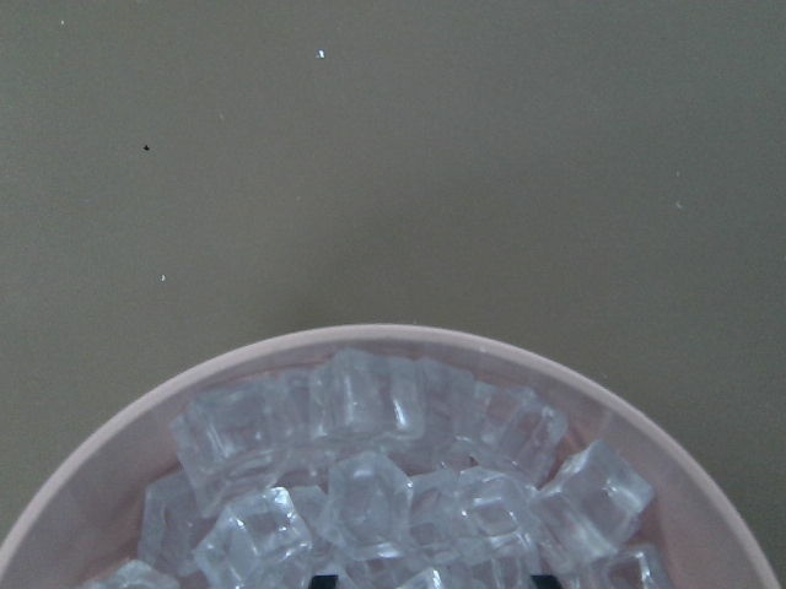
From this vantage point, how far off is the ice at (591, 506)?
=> 154 mm.
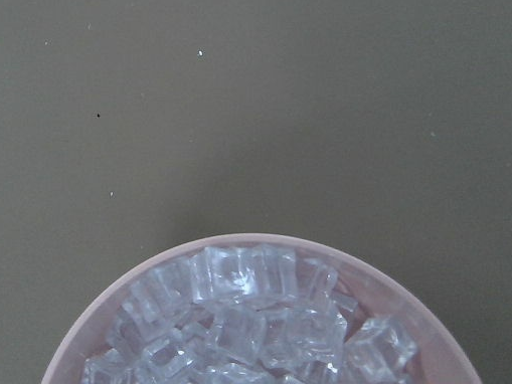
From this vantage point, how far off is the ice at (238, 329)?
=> 230 mm.
